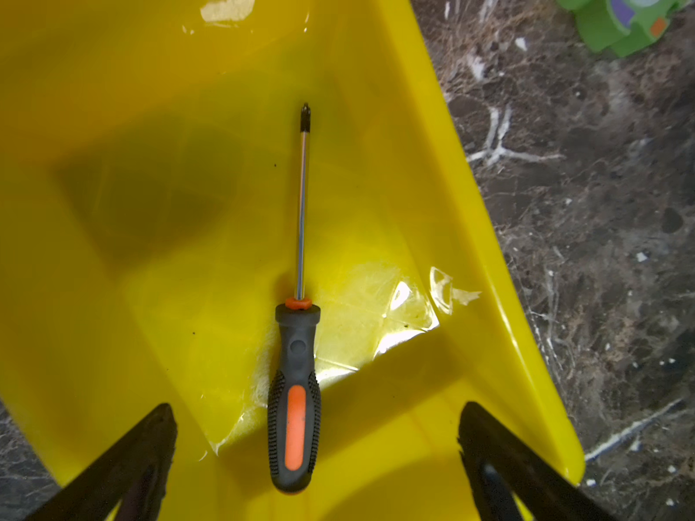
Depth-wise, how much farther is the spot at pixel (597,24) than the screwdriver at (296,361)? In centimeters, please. 3.3 centimetres
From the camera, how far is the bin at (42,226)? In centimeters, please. 11.8 centimetres
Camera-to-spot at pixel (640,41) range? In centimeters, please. 18.1 centimetres
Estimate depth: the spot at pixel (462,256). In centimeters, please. 11.5 centimetres
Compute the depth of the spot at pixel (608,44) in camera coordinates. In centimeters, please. 18.8 centimetres
